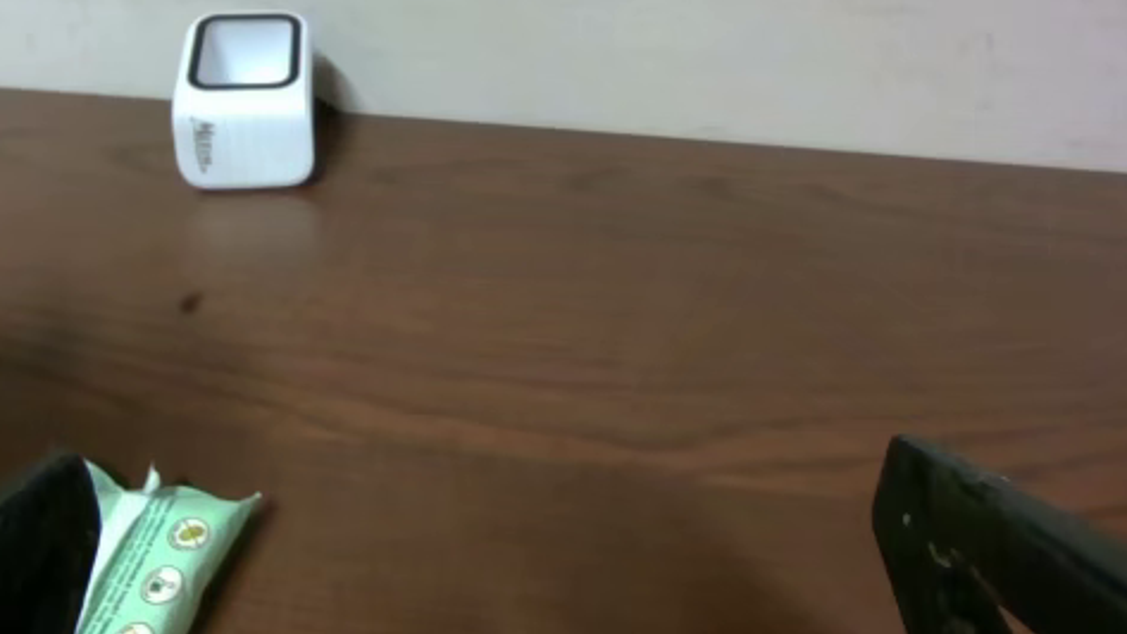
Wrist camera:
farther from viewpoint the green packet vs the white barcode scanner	the white barcode scanner
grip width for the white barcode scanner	88 mm
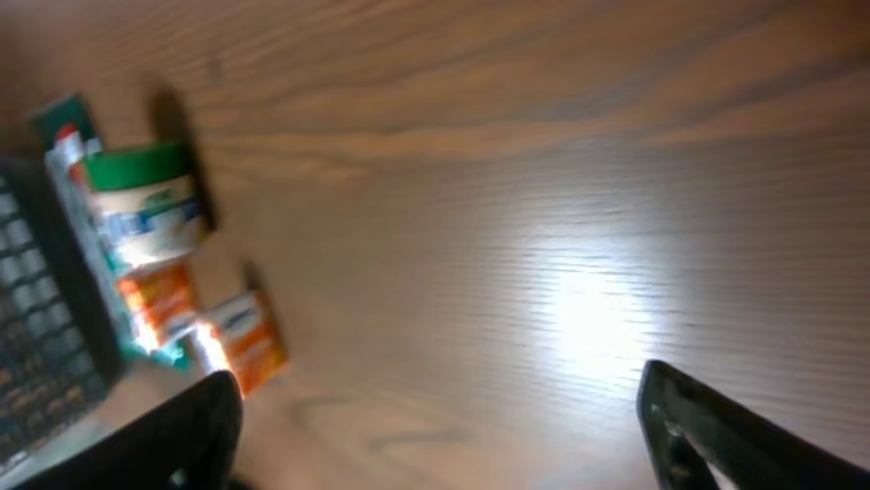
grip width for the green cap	27 mm
